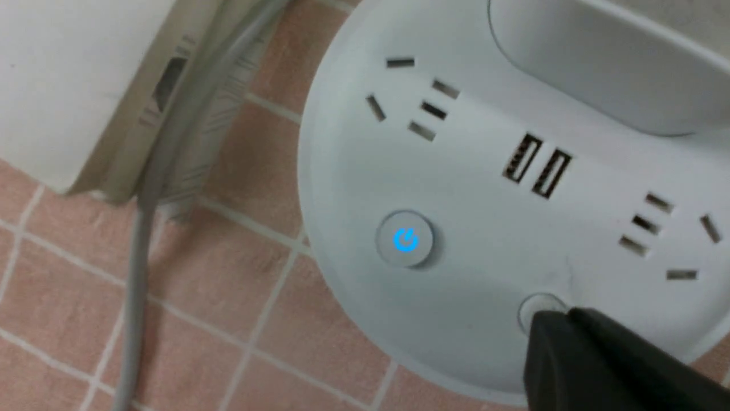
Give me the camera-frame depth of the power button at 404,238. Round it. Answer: Approx. 15cm
